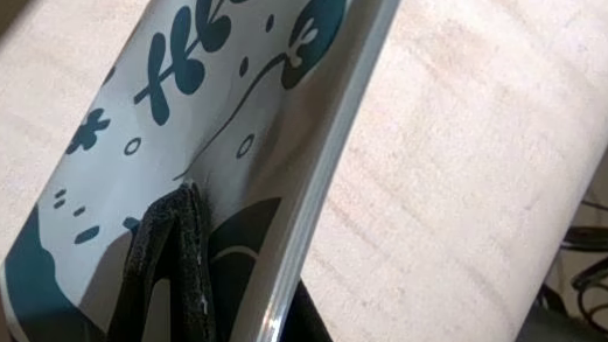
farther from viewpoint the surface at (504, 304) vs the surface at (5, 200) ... The surface at (504, 304)
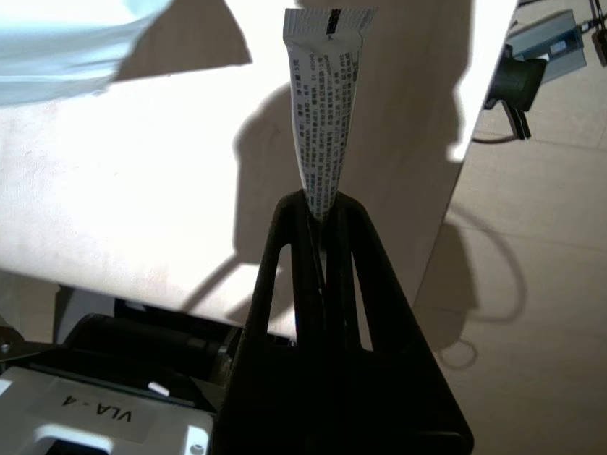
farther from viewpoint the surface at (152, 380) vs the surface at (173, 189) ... The surface at (152, 380)
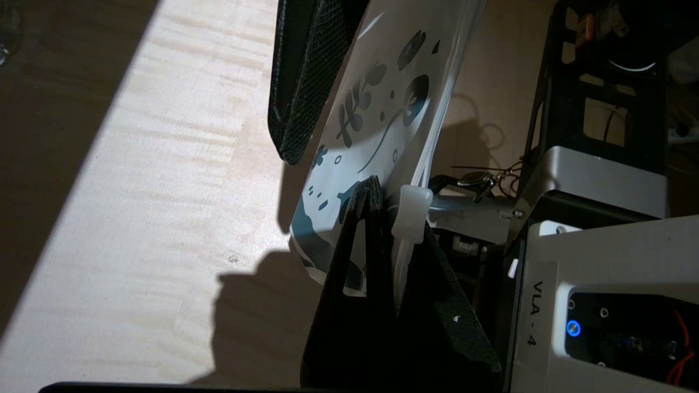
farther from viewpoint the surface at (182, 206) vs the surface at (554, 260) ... The surface at (554, 260)
